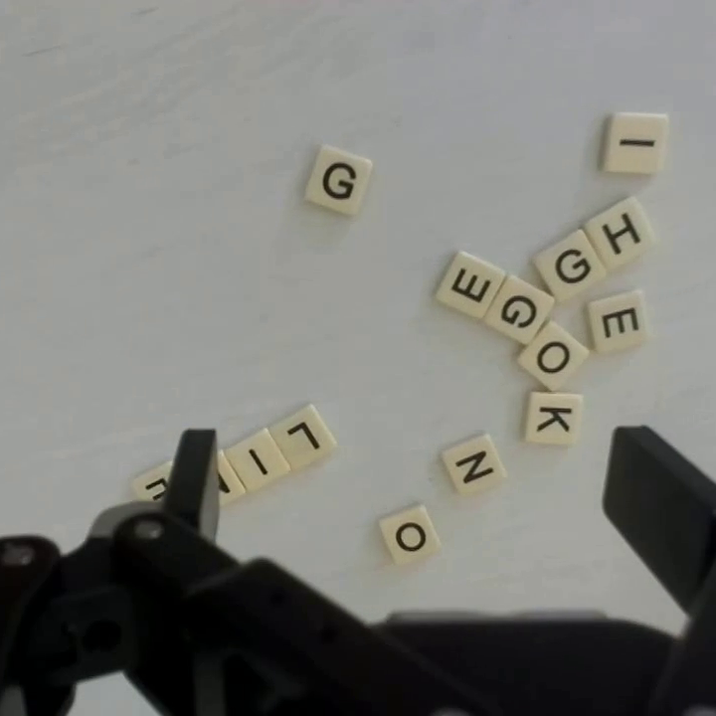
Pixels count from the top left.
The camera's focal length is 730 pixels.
What gripper opening do I need for the lettered block? I need it in meters.
about 0.019m

I'd like to know the distance between the lettered block at (519, 310) and the tabletop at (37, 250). I need it in meters.
about 0.167m

